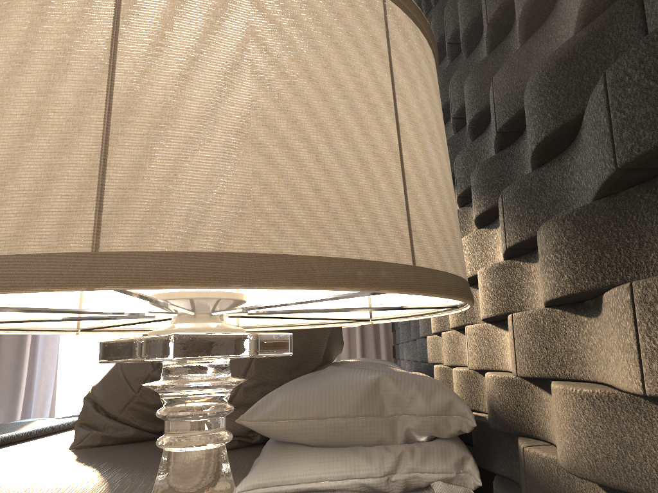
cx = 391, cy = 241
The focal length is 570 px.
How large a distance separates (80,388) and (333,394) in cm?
360

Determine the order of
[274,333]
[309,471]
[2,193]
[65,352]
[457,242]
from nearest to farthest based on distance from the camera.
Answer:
[2,193], [457,242], [274,333], [309,471], [65,352]

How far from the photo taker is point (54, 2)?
30cm

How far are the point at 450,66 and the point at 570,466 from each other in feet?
3.67

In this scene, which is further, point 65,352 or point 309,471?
point 65,352

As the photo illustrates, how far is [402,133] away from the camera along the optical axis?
37 cm

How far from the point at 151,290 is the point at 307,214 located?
450mm

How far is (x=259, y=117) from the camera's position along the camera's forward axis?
0.99 ft

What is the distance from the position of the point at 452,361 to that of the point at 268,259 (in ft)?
4.44

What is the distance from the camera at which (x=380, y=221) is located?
33cm

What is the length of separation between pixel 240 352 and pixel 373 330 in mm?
4056

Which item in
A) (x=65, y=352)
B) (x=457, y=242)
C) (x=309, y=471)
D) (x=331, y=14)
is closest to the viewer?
(x=331, y=14)

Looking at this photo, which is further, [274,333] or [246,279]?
[274,333]

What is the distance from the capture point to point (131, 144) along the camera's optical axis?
0.28 meters

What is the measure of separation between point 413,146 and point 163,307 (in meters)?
0.25

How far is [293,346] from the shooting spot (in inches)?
57.2

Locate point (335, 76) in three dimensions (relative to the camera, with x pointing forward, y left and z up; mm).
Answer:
(337, 33, 98)

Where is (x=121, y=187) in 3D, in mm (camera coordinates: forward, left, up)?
(272, 130, 26)

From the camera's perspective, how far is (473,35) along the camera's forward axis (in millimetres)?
1198

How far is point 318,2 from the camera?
0.34 m

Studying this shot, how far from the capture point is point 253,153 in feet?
0.97

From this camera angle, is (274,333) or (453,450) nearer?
(274,333)

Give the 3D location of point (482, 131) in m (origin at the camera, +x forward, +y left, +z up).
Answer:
(1.20, -0.19, 0.23)
